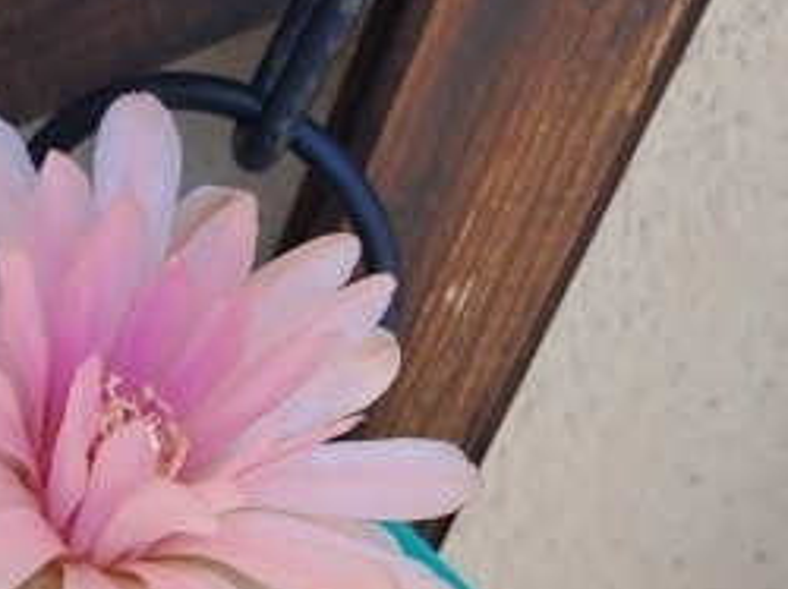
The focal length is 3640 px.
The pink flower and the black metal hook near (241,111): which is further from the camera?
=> The black metal hook.
